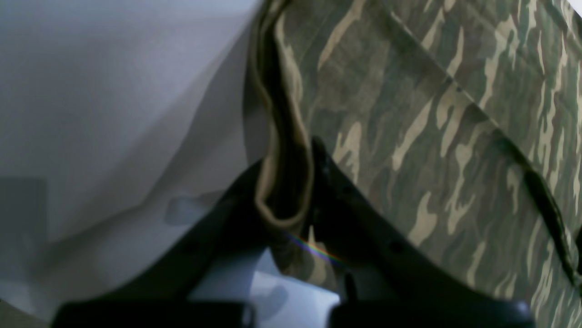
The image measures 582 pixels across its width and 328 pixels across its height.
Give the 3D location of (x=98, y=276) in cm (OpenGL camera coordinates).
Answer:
(-7.9, -4.4, -9.7)

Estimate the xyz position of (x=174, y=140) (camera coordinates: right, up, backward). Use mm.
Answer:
(-54, 12, -110)

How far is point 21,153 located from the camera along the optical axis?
8.8cm

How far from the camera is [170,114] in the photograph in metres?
0.109

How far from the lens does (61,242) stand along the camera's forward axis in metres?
0.094

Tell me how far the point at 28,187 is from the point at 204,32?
9.4 centimetres

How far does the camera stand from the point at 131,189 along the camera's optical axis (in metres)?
0.103

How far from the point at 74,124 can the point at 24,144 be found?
17 millimetres

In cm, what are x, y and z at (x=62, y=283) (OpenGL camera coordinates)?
(-8.9, -4.4, -9.3)

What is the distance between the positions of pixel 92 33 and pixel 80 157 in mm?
50

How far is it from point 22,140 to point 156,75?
0.053m

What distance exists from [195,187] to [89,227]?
0.042 meters

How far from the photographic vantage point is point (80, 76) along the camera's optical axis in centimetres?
9.6

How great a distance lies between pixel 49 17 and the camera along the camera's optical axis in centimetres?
9.3

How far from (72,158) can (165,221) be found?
4.2 cm

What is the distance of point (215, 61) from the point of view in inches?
4.63

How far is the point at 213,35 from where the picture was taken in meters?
0.118

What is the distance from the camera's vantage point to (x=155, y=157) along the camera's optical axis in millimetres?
107
